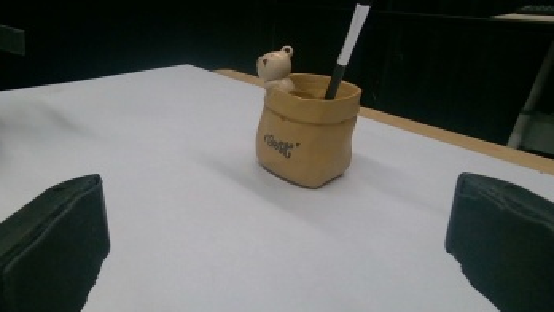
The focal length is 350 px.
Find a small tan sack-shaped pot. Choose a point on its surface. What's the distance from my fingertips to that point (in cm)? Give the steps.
Where the fingertips would meet: pixel (272, 182), depth ≈ 11.2 cm
Small tan sack-shaped pot: pixel (308, 123), depth ≈ 26.3 cm
Forward = object depth − fingertip depth = 26.3 − 11.2 = 15.1 cm
Right of the fingertips ≈ 3.9 cm
Down from the fingertips ≈ -3.6 cm
Total distance = √(forward² + right² + down²) = √(15.1² + 3.9² + (-3.6)²) = 16.0 cm
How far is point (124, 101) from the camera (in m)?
0.491
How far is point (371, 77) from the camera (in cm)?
160.8
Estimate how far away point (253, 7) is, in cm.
151.2
